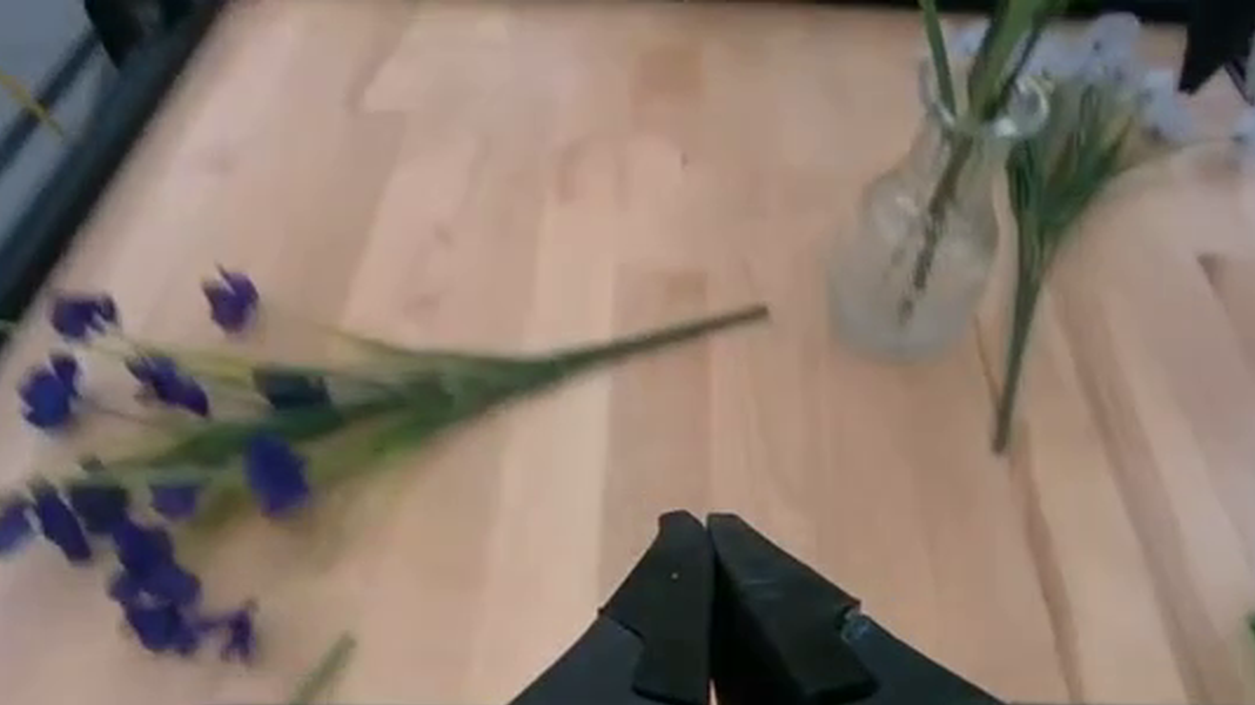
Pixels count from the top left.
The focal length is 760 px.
Can you confirm whether the purple flower near <269, 459> is narrower than 5 cm?
A: No B: Yes

B: Yes

Express, in the camera's frame, the shift needed to bring the bloom near <170, 386> to the location of the purple flower near <269, 459>: left/right, up/down, forward/back.
A: 5.6 cm to the right / 3.1 cm up / 2.5 cm back B: 5.6 cm to the left / 3.1 cm up / 2.5 cm back C: 5.6 cm to the left / 3.1 cm down / 2.5 cm back D: 5.6 cm to the right / 3.1 cm down / 2.5 cm back

D: 5.6 cm to the right / 3.1 cm down / 2.5 cm back

